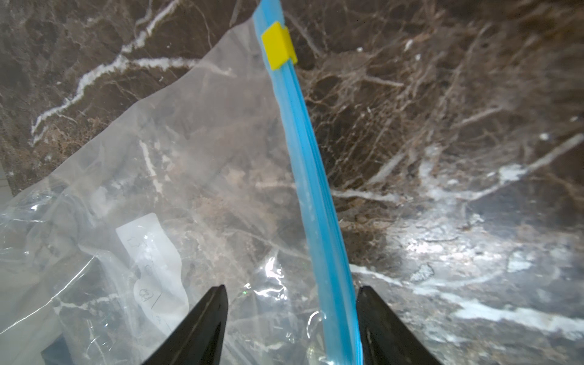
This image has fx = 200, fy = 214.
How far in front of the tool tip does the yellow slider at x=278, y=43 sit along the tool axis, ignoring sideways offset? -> 1.9in.
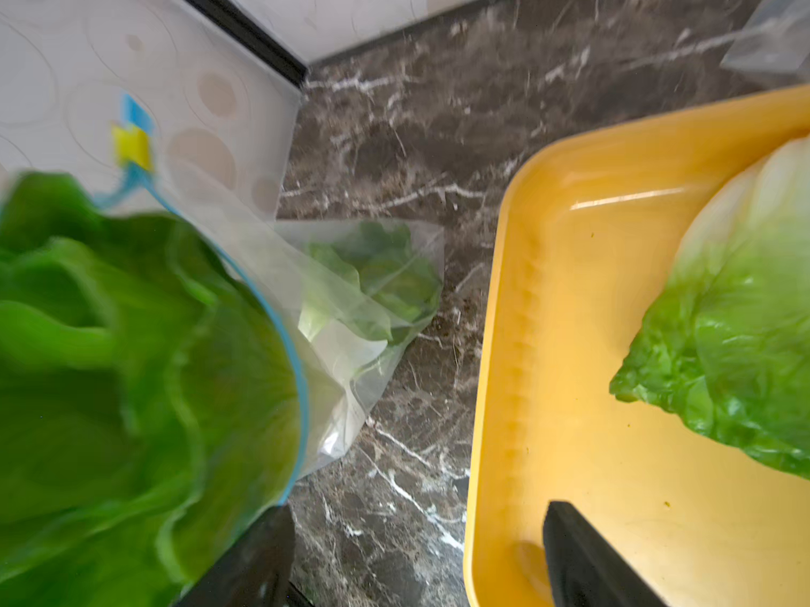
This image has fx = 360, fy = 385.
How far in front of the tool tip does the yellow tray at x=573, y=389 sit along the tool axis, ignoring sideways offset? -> 7.3in.
